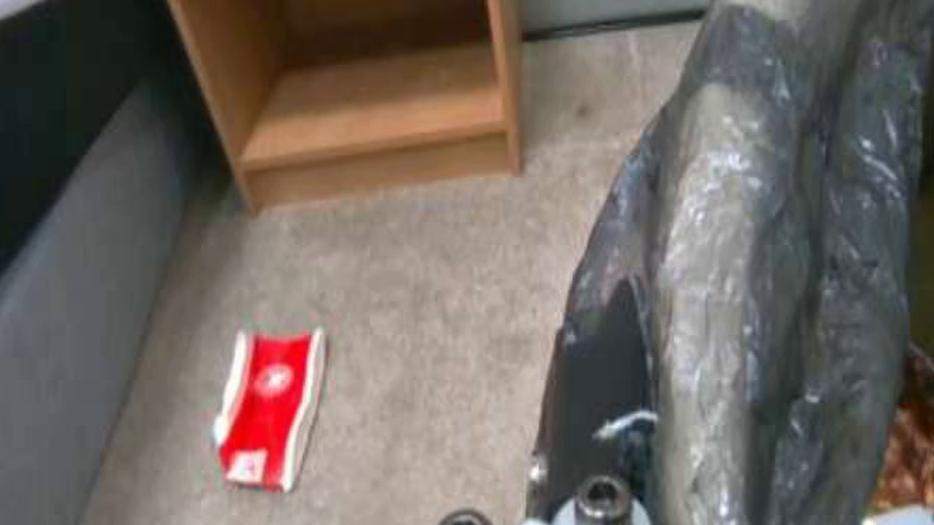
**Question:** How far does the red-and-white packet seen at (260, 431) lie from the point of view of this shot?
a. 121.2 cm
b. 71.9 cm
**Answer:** b

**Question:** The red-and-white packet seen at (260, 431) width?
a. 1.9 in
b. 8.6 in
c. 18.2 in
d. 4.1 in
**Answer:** d

